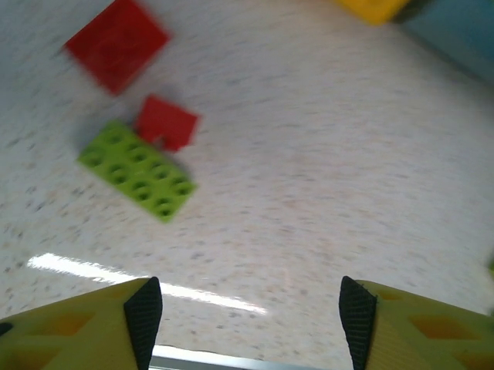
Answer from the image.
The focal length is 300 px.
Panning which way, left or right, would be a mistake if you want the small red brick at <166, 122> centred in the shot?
Right.
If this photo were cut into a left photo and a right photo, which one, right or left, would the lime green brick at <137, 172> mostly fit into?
Left.
